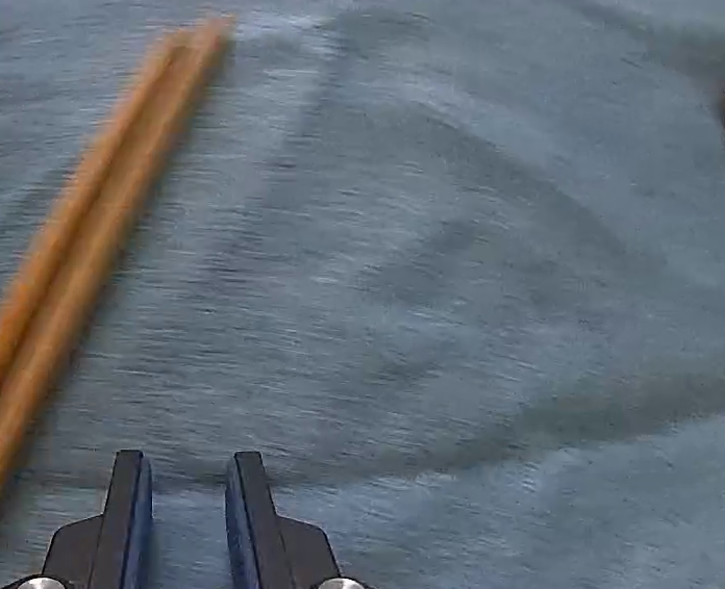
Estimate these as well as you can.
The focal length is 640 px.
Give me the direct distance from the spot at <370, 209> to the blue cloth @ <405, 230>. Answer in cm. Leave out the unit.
0.9

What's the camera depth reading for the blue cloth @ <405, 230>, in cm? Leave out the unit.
14.0

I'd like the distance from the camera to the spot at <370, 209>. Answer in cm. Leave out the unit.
14.1

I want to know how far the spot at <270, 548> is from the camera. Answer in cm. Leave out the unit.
8.7

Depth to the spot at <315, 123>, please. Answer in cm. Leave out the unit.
14.4

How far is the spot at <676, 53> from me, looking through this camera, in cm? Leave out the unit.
16.5

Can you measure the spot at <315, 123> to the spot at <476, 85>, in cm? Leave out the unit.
4.3

